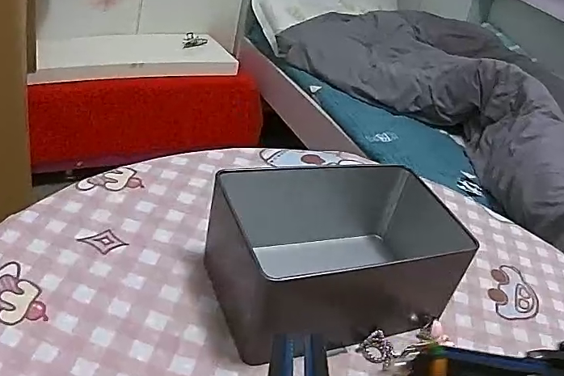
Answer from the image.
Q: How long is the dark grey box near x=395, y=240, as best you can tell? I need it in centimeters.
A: about 16.1 cm
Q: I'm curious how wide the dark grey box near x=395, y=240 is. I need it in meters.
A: about 0.114 m
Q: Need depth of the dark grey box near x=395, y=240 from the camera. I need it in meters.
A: about 0.372 m
